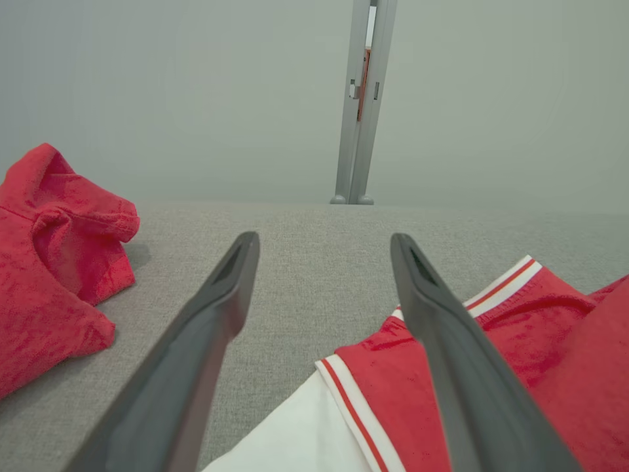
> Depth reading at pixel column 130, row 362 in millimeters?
About 219 mm
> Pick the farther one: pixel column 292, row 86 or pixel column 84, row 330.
Pixel column 292, row 86
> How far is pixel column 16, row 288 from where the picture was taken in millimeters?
About 183 mm
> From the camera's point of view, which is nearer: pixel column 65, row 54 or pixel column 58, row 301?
Pixel column 58, row 301
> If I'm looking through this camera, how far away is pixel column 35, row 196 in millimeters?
About 206 mm
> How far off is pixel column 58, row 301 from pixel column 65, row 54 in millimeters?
About 618 mm
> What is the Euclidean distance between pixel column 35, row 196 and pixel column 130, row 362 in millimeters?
About 128 mm
